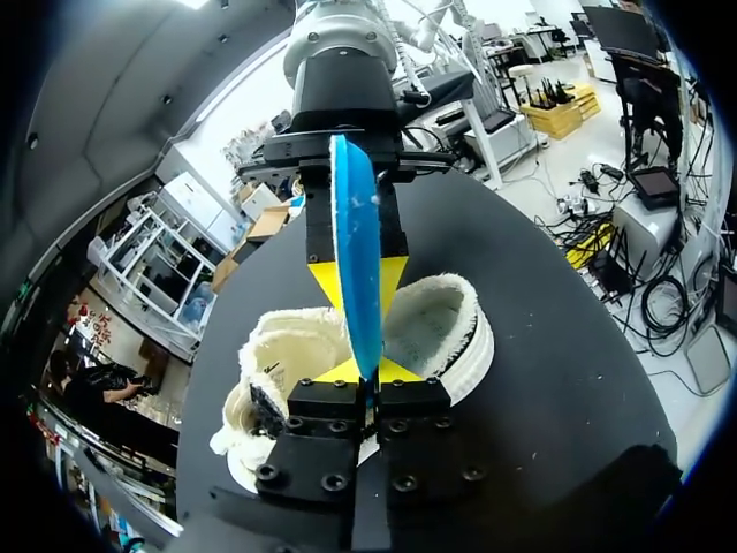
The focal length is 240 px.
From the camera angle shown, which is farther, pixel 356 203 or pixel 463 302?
pixel 463 302

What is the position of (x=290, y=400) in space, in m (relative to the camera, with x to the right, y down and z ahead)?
(-0.030, 0.048, 0.078)

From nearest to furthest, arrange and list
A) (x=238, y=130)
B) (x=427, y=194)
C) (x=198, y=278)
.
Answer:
(x=427, y=194) → (x=198, y=278) → (x=238, y=130)

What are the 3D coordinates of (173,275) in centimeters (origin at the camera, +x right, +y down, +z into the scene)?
(-258.4, 7.4, 241.0)

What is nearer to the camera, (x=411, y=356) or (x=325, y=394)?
(x=325, y=394)

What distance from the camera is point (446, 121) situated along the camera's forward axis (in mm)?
1707

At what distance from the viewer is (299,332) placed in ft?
0.457

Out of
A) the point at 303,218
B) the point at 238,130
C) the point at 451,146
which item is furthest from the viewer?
the point at 238,130

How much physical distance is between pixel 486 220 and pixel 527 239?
0.174ft

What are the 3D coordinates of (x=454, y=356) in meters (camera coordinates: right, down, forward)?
(0.045, 0.047, 0.121)

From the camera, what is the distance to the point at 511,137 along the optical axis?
121.0 centimetres

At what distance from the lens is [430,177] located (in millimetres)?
340

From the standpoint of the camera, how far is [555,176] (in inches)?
43.21

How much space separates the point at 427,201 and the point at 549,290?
0.201 meters

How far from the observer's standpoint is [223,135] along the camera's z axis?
3624 millimetres

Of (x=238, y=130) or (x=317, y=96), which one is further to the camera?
(x=238, y=130)

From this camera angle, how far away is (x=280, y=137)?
0.123 metres

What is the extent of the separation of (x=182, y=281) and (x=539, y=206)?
12.284 ft

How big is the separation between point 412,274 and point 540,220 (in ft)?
3.821

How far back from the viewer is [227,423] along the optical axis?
124 millimetres

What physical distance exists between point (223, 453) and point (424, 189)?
0.374 m

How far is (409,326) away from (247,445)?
0.465 feet

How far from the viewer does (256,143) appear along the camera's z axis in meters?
3.915
